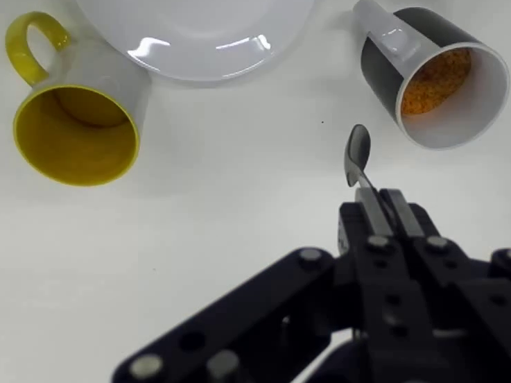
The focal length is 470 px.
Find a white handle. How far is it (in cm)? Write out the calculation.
Position in the image: (378, 21)
Edges: (373, 40), (396, 16)
Size in the image = √((396 - 373)² + (40 - 16)²) = 33 px
Actual size ≈ 2.4 cm
Distance from the camera = focal length · actual size / size in the image = 470 · 2.4 / 33 = 34.2 cm
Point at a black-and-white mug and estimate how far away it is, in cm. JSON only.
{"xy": [412, 35], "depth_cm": 34.7}
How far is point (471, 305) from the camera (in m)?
0.095
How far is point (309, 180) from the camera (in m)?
0.503
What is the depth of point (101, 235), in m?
0.499
